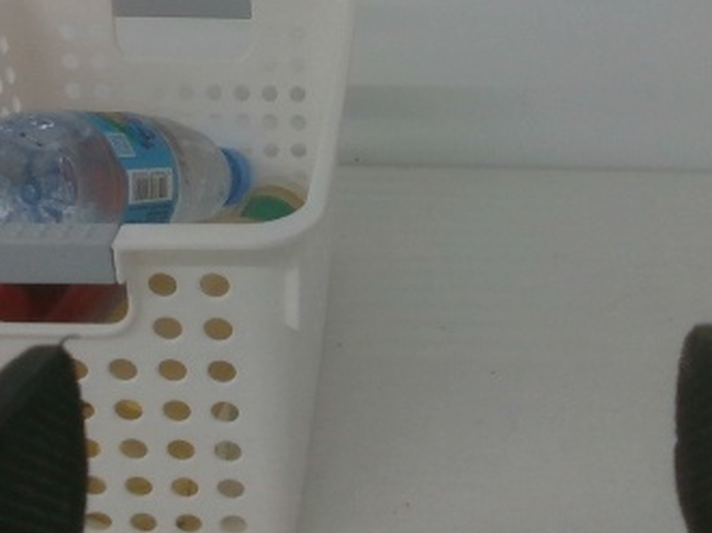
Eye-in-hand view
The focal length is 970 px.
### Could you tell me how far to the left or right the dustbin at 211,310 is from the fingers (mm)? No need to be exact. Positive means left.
42

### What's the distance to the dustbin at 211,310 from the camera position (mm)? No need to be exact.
267

